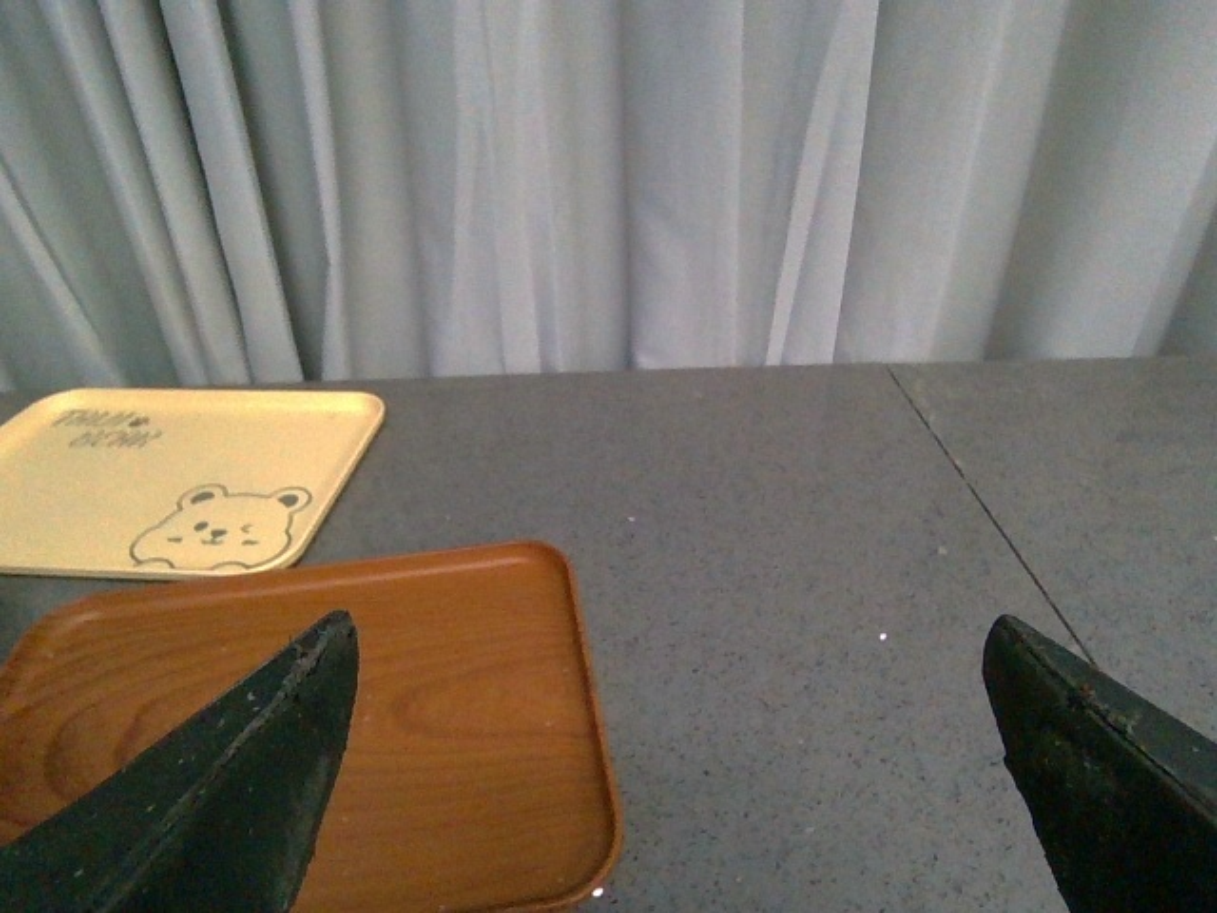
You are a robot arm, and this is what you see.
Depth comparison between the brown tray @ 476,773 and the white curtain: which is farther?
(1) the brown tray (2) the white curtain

(2) the white curtain

